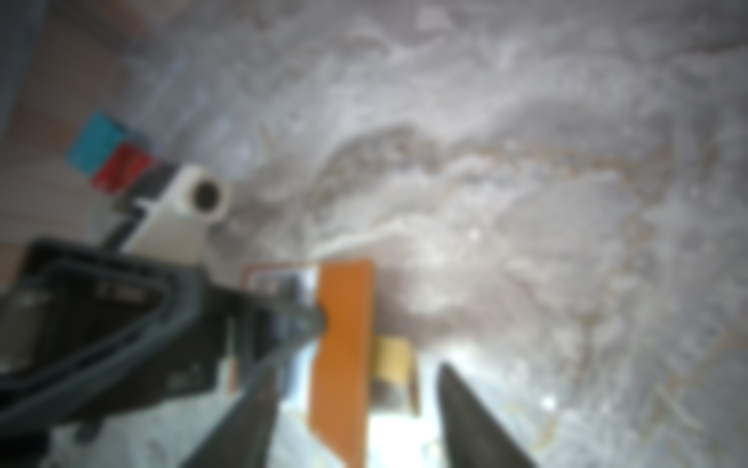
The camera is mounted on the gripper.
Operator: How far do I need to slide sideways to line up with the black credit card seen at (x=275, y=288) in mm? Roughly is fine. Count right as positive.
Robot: -65
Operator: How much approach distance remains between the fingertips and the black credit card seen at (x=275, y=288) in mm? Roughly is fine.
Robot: 113
